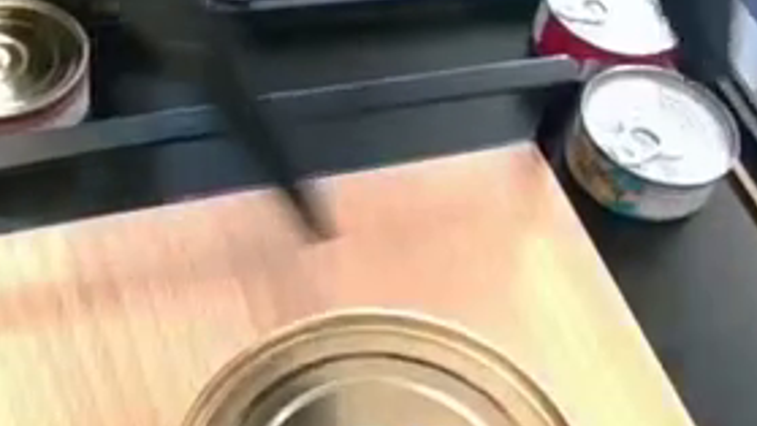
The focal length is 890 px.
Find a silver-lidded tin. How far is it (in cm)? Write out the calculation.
Position in the image: (652, 142)
Endpoints: (580, 110), (716, 178)
Span in the image = sqrt((716 - 580)**2 + (178 - 110)**2) = 152 px
True span ~ 7.9 cm
Depth = focal length * true span / span in the image = 890 * 7.9 / 152 = 46.3 cm
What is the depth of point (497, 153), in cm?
28.5
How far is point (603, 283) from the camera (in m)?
0.262
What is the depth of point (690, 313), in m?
0.450
